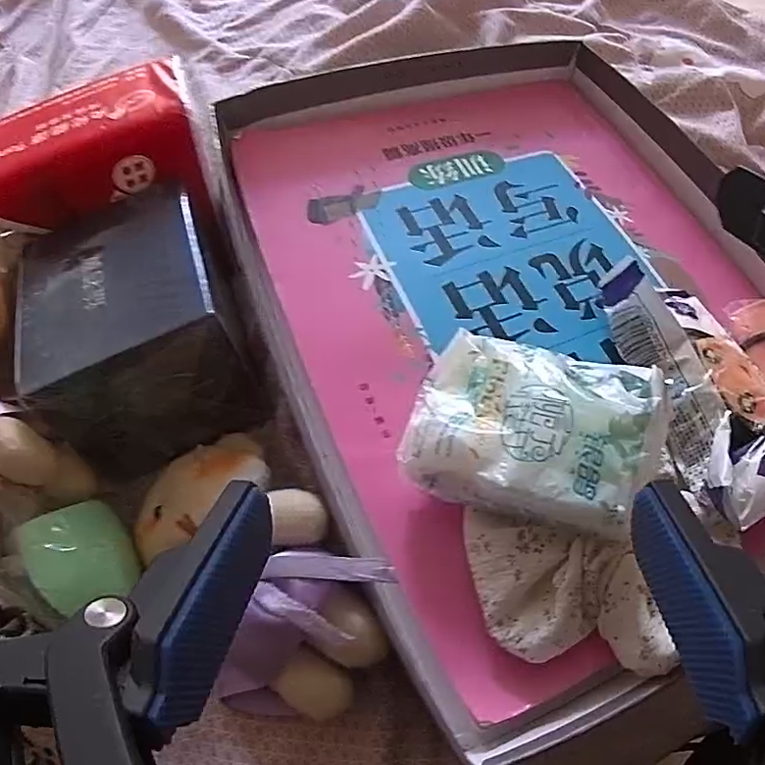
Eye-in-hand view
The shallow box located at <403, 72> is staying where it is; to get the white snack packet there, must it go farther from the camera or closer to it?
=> Farther.
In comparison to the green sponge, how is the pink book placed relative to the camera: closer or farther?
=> Farther.
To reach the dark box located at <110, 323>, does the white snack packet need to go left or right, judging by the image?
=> Left.
